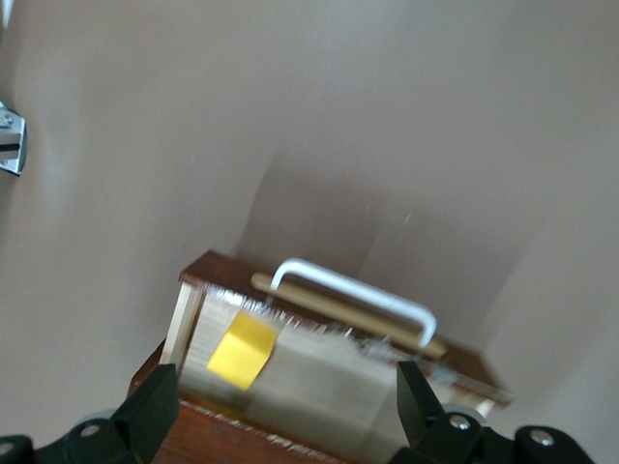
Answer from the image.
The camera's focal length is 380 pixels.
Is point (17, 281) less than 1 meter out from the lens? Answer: yep
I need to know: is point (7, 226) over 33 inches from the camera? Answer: nope
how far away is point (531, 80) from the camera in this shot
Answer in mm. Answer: 429 millimeters
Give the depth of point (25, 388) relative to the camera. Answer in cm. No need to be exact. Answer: 65 centimeters
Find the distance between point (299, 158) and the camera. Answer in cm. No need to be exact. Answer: 49 centimeters
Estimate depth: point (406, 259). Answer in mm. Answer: 509 millimeters
